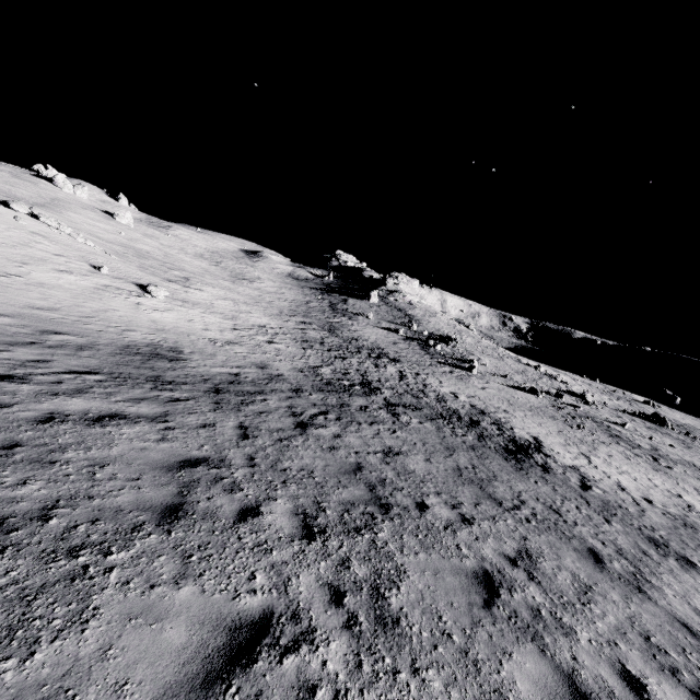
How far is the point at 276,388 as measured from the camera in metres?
16.0

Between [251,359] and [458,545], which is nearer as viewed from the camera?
[458,545]

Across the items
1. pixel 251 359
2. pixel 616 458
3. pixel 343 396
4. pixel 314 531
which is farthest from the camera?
pixel 616 458

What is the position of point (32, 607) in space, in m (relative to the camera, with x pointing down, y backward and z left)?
(2.40, -3.26, 2.96)

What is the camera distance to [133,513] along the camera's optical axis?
16.5 ft

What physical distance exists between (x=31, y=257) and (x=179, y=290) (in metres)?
12.5

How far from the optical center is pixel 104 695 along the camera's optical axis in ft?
8.95

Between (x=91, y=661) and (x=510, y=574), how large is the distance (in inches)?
247

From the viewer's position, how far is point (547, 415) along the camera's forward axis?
30.9 meters

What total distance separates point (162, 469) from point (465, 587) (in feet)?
18.4

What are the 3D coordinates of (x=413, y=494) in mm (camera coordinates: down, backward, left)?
(3555, -8586, -1570)

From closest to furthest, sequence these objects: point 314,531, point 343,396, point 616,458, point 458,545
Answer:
point 314,531 < point 458,545 < point 343,396 < point 616,458

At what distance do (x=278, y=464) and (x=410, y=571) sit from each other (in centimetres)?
381

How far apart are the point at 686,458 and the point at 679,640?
3391cm

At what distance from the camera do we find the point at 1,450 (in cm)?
564

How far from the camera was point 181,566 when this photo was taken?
4.27 metres

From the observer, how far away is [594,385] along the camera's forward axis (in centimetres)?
7706

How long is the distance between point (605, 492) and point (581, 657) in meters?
11.9

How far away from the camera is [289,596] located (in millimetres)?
4332

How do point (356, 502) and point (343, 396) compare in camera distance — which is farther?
point (343, 396)

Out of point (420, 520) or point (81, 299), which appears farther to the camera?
point (81, 299)

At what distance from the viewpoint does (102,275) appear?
24.8 metres

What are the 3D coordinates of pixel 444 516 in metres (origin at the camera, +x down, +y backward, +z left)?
(3.76, -7.89, -2.13)
